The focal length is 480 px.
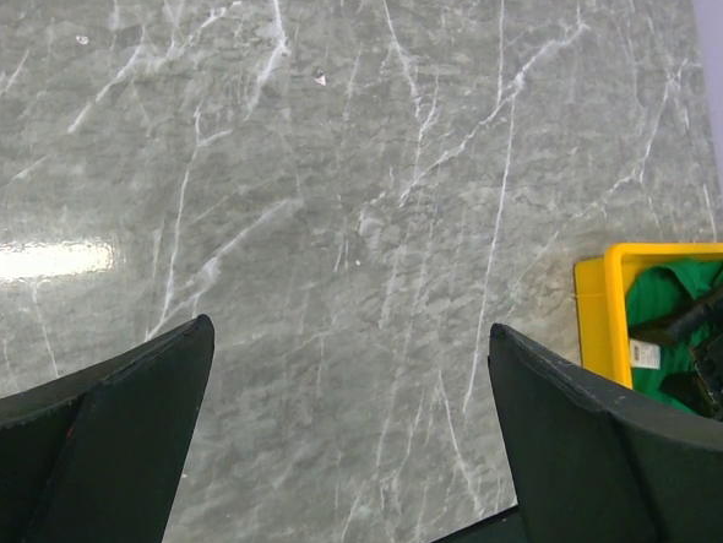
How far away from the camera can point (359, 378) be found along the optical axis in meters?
0.403

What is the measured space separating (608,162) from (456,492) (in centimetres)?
41.6

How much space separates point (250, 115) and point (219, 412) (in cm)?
22.9

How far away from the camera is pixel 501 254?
1.583 ft

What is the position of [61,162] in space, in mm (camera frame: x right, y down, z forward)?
(-201, -73, 322)

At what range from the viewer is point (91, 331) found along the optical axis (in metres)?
0.321

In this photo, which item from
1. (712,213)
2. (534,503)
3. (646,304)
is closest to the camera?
(534,503)

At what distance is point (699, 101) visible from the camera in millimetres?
668

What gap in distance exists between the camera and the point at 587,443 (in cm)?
8.2

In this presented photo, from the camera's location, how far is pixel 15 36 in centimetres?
31.6

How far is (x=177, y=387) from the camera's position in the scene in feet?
0.403

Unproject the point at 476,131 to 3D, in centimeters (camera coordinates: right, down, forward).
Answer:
(11.5, -14.0, 48.1)

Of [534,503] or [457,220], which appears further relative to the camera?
[457,220]

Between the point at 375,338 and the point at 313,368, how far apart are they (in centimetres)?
6.1

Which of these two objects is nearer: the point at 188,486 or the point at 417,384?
the point at 188,486

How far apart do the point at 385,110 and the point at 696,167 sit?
49.2 cm

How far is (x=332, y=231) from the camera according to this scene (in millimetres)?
404

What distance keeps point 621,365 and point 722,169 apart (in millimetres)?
426

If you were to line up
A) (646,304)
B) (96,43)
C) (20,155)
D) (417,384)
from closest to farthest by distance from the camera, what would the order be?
(20,155), (96,43), (417,384), (646,304)

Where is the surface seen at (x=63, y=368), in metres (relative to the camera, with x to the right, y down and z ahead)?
(-0.195, 0.063, 0.312)

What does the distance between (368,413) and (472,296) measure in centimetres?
15.2

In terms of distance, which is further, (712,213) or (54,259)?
(712,213)

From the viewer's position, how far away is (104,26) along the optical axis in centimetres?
34.0
